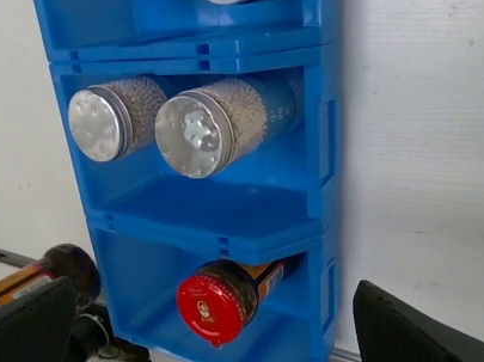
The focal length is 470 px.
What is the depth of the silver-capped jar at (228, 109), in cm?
32.5
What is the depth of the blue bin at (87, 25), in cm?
38.9
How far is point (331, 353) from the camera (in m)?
0.528
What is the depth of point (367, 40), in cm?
37.1
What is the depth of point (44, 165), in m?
0.670
